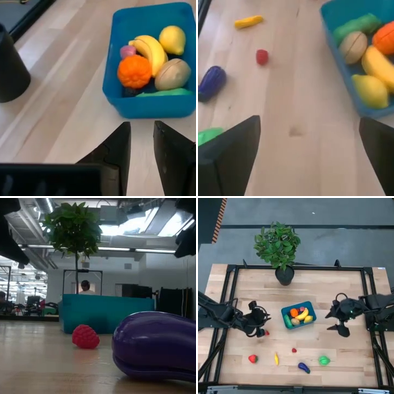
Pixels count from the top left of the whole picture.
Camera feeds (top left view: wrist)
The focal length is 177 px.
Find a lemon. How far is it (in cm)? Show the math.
Location: (172, 40)
Edge pixels: (172, 25), (172, 53)
Size in pixels = 53 − 25 = 28 px
Physical size ≈ 4.5 cm
Depth = focal length × physical size / size in pixels = 177 × 4.5 / 28 = 28.4 cm
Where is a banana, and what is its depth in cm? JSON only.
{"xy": [149, 50], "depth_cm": 27.9}
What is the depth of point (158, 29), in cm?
31.2
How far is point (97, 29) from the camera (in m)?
0.39
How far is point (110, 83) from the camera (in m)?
0.23
